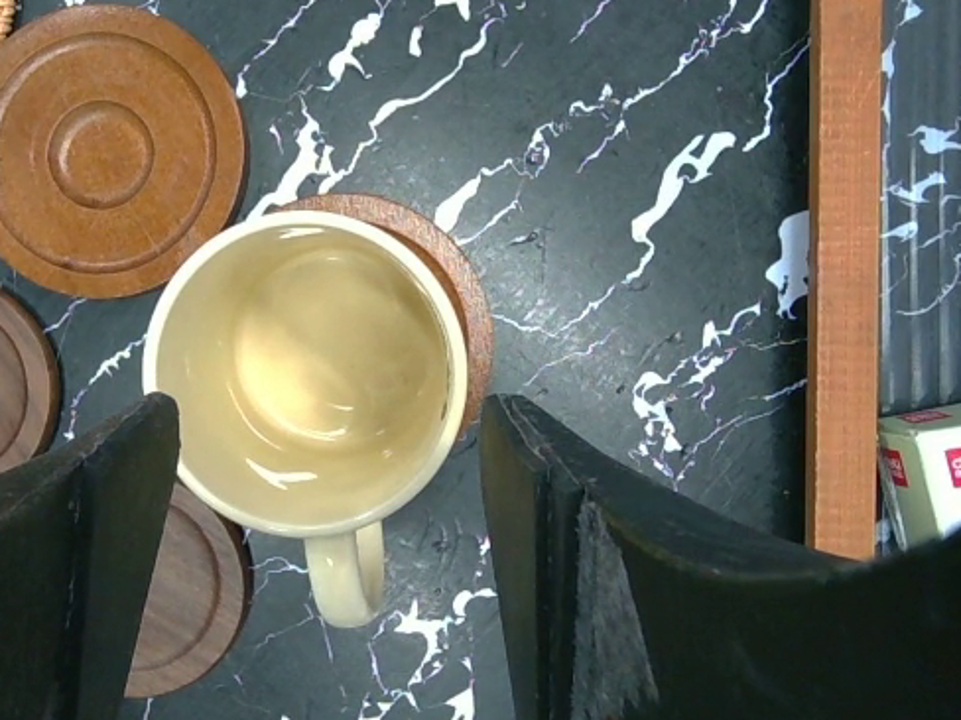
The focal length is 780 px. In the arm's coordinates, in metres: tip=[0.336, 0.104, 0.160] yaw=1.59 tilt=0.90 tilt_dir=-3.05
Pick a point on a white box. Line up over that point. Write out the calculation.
White box: at (944, 471)
Going straight down, the gripper lands at: (364, 376)
Gap right in the image ≈ 0.185 m
Gap up in the image ≈ -0.029 m
Image right, in the arm's axes = (cos(yaw), sin(yaw)) = (cos(1.59), sin(1.59)) = (-0.019, 1.000)
Image up, in the arm's axes = (-sin(yaw), cos(yaw)) = (-1.000, -0.019)
Move = gap right × image right + gap up × image up = 0.185 × (-0.019, 1.000) + (-0.029) × (-1.000, -0.019) = (0.025, 0.186) m
Target = tip + move = (0.336, 0.104) + (0.025, 0.186) = (0.361, 0.290) m
Length of the move = √(0.025² + 0.186²) = 0.188 m
Already lined up (within 0.02 m)? 0.188 ≥ 0.02, so no
